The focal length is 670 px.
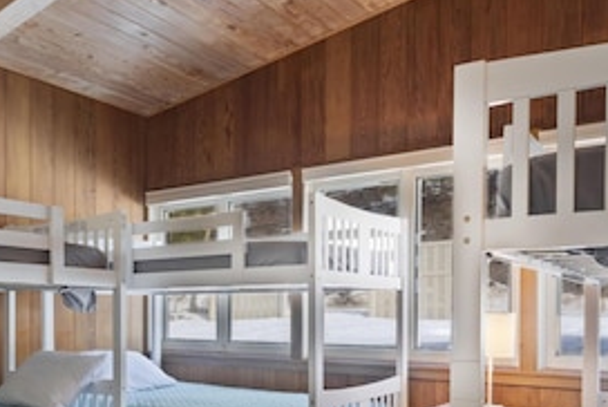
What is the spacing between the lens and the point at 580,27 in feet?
11.7

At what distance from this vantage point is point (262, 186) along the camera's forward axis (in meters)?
4.42

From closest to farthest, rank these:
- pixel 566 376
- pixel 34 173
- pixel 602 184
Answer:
pixel 602 184
pixel 566 376
pixel 34 173

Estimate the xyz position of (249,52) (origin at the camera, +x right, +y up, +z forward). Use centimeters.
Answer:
(-36, 90, 432)

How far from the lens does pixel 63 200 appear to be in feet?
14.3

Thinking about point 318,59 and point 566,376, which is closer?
point 566,376

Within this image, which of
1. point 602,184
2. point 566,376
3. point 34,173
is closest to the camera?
point 602,184

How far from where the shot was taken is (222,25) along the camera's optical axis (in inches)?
158

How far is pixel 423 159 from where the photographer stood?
3831 mm

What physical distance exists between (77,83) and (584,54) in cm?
366

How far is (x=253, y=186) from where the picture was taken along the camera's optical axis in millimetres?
4440

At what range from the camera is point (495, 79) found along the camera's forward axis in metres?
1.49

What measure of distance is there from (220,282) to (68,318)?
64.8 inches

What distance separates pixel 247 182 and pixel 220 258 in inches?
49.9

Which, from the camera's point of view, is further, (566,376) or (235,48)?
(235,48)

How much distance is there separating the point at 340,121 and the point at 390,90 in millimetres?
337

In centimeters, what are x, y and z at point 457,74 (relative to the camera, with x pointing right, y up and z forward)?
(31, 26, 152)

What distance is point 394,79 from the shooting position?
4.00m

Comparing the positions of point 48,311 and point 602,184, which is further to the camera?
point 48,311

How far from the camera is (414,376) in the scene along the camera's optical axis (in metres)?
3.75

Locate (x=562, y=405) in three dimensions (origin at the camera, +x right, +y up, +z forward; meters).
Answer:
(1.26, -1.02, 3.40)

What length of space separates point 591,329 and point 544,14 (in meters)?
1.55

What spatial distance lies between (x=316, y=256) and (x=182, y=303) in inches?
83.8
